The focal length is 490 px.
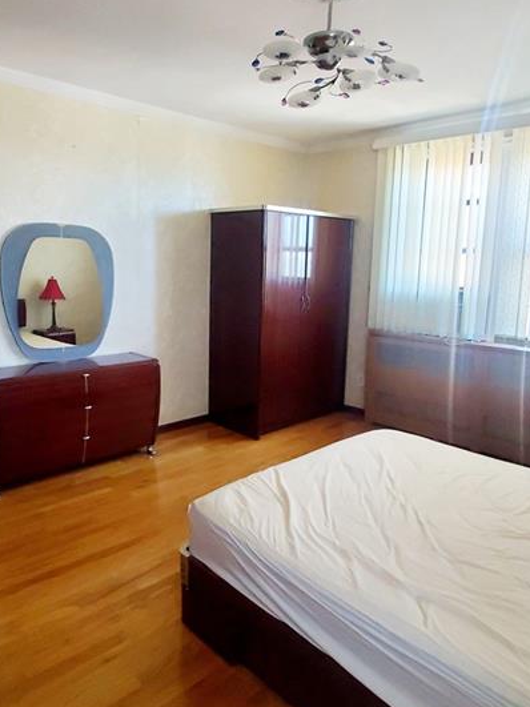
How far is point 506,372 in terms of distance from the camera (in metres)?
3.70

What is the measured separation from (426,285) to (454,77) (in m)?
1.59

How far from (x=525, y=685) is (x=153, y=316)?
3188 millimetres

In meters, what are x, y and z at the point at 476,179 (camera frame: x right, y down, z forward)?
(1.58, -1.33, 3.71)

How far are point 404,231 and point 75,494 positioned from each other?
3209 mm

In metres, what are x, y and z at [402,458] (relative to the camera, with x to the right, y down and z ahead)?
(0.65, 0.49, 2.45)

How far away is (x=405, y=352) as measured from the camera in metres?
4.20

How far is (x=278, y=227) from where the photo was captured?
12.2 ft

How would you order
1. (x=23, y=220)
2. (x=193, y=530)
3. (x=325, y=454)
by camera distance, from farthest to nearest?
(x=23, y=220), (x=325, y=454), (x=193, y=530)

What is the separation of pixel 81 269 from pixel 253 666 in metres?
2.59

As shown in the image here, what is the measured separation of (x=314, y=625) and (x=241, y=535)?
360 mm

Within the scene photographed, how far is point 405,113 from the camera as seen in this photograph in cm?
372

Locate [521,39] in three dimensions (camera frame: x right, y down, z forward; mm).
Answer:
(1276, -1581, 2423)

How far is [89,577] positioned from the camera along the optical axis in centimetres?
223

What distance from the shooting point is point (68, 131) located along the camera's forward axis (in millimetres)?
3086

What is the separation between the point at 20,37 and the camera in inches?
90.5

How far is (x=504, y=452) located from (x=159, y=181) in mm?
3280

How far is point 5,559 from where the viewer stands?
2306mm

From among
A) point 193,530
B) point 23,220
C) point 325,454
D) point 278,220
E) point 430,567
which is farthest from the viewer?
point 278,220

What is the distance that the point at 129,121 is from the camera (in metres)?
3.40

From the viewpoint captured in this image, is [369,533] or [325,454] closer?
[369,533]

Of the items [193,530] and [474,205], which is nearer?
[193,530]

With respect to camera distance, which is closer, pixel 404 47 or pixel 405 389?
pixel 404 47
